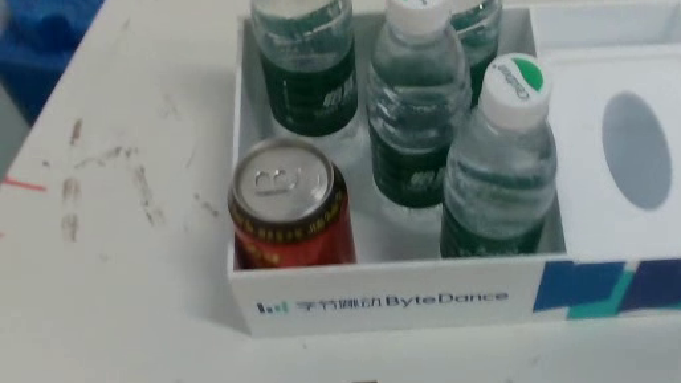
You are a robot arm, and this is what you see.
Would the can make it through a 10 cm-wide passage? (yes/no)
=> Yes
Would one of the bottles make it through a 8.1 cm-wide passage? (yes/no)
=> Yes
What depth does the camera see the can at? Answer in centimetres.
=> Approx. 41.4 cm
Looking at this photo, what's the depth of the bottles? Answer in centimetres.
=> Approx. 39.0 cm
